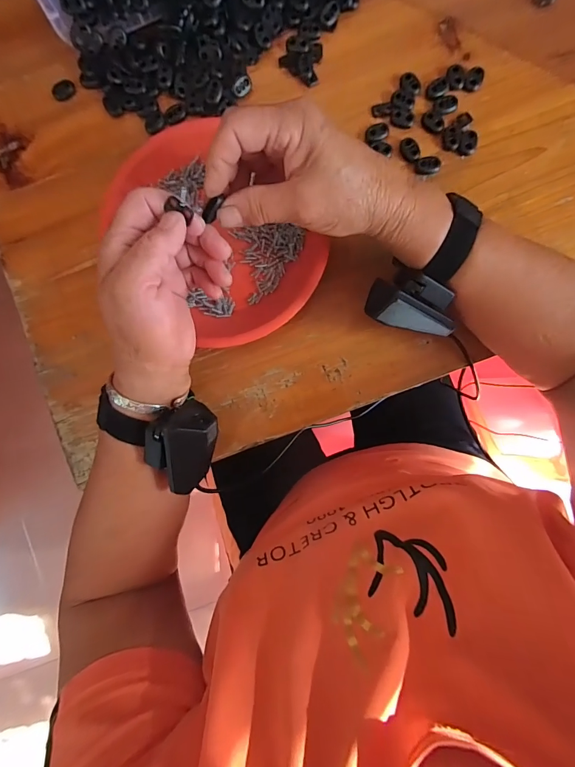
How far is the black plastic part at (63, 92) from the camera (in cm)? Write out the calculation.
Endpoints: (51, 91), (76, 91)
Actual size ≈ 2.4 cm
Size in the image = 76 - 51 = 25 px
Focal length ≈ 370 px
Depth = focal length · actual size / size in the image = 370 · 2.4 / 25 = 35.5 cm
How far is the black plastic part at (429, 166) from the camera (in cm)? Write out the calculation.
Endpoints: (413, 166), (440, 166)
Actual size ≈ 2.5 cm
Size in the image = 440 - 413 = 27 px
Depth = focal length · actual size / size in the image = 370 · 2.5 / 27 = 34.3 cm
